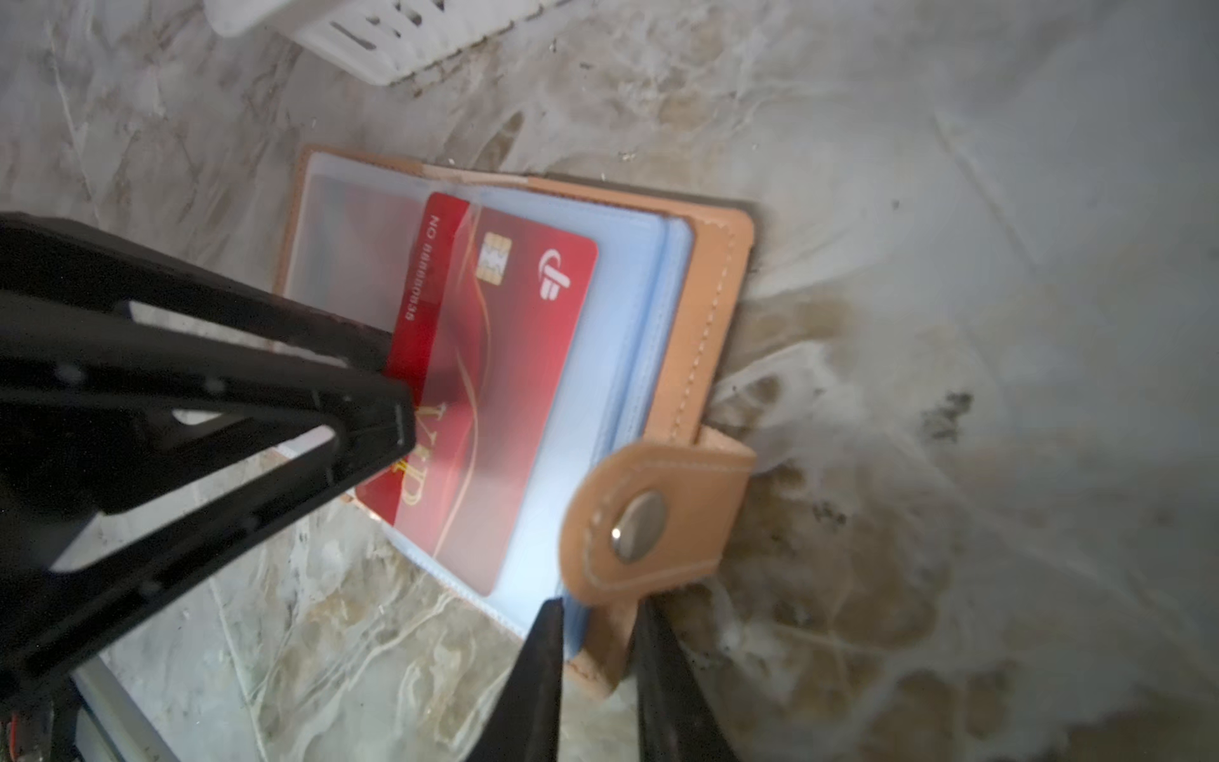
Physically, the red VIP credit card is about 3.3 in in length.
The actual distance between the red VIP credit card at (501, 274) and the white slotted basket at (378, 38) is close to 2.9 in.
